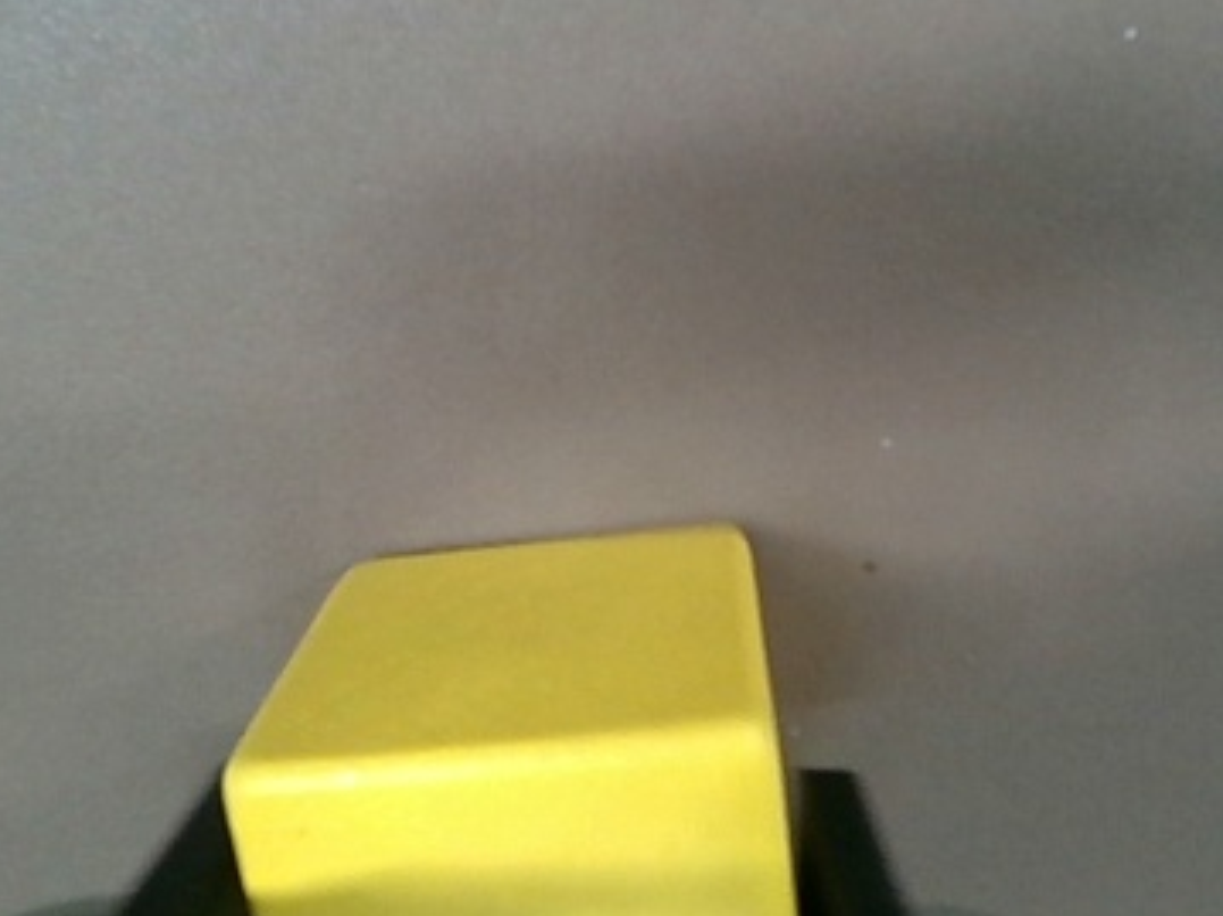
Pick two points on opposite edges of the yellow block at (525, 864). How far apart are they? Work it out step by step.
True size ≈ 4.7 cm
Edges: (251, 890), (787, 840)
Size in pixels = √((787 - 251)² + (890 - 840)²) = 538 px
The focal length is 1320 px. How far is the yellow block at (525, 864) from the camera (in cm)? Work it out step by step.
Depth = focal length × true size / size in pixels = 1320 × 4.7 / 538 = 11.5 cm
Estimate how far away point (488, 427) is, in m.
0.154
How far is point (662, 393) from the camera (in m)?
0.152
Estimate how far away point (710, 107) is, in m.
0.144
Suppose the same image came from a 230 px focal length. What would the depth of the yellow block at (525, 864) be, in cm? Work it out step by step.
Depth = focal length × true size / size in pixels = 230 × 4.7 / 538 = 2.0 cm
